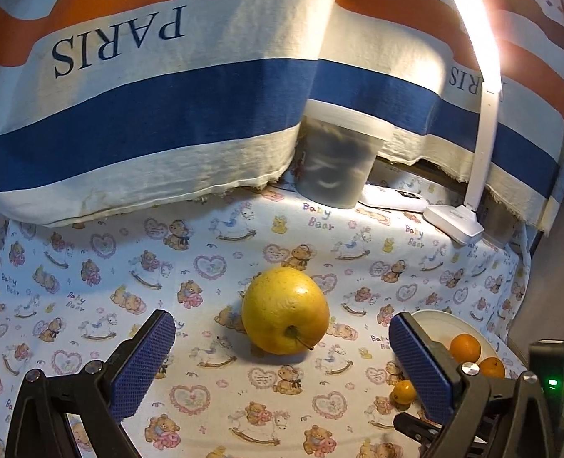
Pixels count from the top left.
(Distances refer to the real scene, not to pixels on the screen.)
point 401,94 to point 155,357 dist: 14 inches
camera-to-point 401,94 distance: 10 inches
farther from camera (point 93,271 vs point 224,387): point 93,271
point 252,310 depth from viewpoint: 9 inches
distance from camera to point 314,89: 11 inches
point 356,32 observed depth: 9 inches
